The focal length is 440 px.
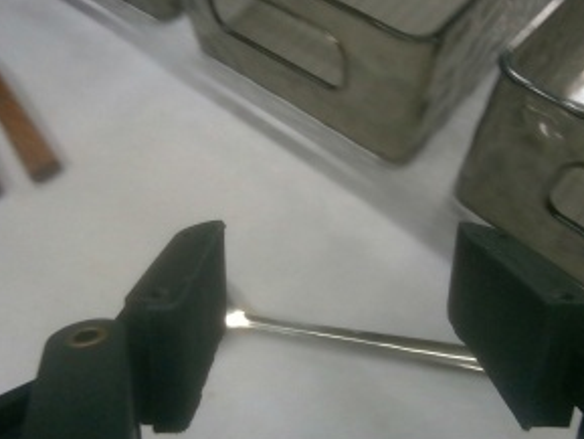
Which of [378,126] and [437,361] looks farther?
[378,126]

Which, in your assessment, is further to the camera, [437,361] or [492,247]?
[437,361]

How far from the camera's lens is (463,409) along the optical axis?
0.160m

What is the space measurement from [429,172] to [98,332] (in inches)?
6.96

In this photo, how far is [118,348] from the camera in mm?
62

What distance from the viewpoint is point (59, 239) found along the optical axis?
0.215m

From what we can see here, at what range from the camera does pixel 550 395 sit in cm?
7.0

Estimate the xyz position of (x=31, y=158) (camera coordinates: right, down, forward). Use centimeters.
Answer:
(-13.6, -3.2, 22.9)

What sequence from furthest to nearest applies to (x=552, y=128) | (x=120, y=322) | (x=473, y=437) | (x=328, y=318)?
(x=328, y=318) > (x=473, y=437) > (x=552, y=128) > (x=120, y=322)

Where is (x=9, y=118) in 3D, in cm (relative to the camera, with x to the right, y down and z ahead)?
(-15.7, -5.6, 24.5)

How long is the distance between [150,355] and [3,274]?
184mm

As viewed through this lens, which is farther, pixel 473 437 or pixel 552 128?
pixel 473 437

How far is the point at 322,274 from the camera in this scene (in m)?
0.192

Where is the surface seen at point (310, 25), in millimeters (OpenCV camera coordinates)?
(7, -78, 177)

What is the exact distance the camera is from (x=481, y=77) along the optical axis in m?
0.226

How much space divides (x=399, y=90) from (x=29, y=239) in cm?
18.7

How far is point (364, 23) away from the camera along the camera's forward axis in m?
0.154

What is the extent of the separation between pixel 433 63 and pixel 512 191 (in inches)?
2.22

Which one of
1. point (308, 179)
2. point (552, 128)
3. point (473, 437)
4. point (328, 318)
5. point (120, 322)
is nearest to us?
point (120, 322)

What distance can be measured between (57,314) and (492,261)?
187 mm

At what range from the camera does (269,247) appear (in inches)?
7.89

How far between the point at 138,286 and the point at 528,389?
6.7 centimetres

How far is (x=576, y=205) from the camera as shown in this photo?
18.8 centimetres
